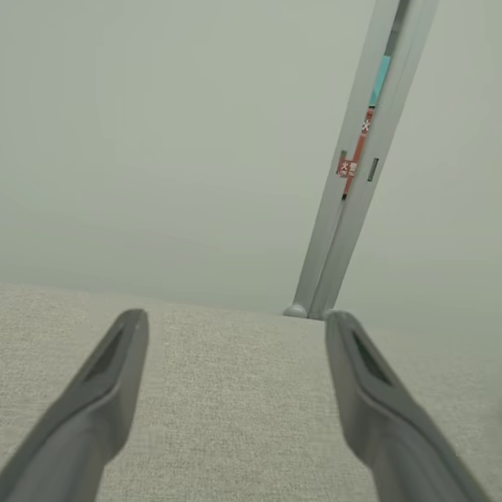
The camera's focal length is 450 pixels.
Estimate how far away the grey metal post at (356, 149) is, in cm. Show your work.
True span: about 7.6 cm
Edges: (336, 143), (385, 158)
Apparent span = sqrt((385 - 336)^2 + (158 - 143)^2) = 51 px
Distance from the camera = focal length * true span / apparent span = 450 * 7.6 / 51 = 67.1 cm
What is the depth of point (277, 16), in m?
0.577
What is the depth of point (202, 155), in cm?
65.3
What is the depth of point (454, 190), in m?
0.689
